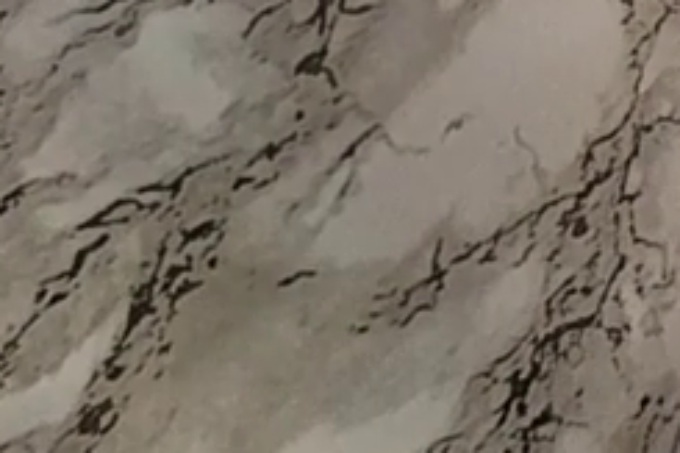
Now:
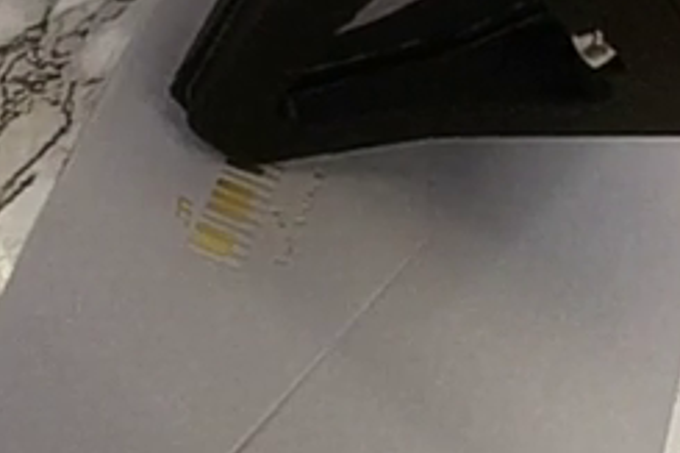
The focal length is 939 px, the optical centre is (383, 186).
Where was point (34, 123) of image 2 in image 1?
out of view
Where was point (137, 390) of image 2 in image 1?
out of view
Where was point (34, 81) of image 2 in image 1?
out of view
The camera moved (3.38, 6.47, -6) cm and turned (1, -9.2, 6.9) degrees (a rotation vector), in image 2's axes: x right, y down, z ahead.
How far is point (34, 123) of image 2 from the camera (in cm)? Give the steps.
Match in image 1: out of view, so can't triangulate
Estimated depth: about 14.9 cm
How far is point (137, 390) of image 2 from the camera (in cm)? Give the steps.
Match in image 1: out of view, so can't triangulate
Estimated depth: about 13.7 cm
